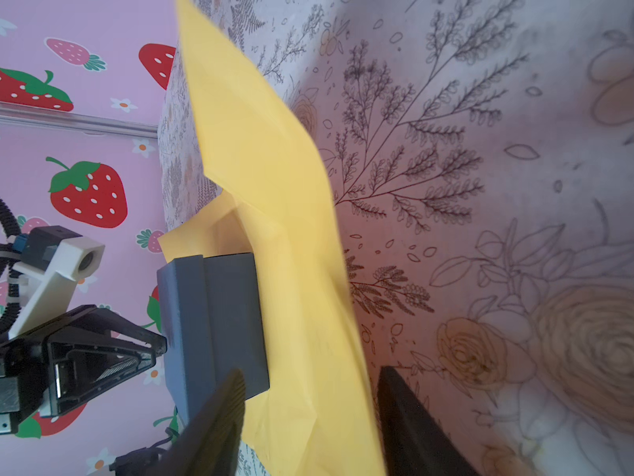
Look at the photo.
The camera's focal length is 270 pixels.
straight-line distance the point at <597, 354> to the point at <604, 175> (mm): 49
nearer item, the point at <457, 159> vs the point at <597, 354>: point at <597, 354>
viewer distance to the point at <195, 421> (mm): 70
